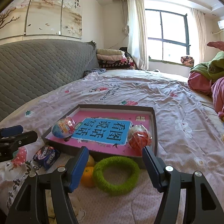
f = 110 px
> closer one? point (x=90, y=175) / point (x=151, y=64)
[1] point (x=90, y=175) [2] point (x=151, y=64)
[1]
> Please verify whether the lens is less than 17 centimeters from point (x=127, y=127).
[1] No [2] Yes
[1]
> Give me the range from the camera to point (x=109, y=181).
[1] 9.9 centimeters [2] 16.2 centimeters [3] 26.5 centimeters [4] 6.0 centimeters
[2]
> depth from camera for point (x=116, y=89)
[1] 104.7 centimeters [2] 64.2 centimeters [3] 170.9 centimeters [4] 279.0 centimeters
[2]
